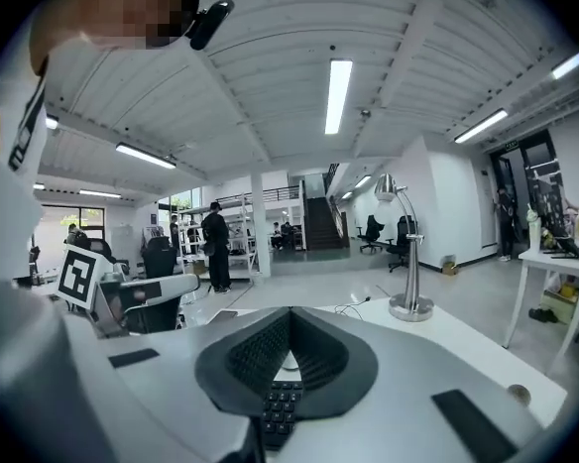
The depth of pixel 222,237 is 9 feet.
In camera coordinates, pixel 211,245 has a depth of 8 feet.
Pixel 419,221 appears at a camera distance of 9 feet.
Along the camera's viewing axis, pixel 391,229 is 13 feet out.
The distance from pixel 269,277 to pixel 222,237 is 5 feet.
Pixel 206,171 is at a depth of 12 feet.
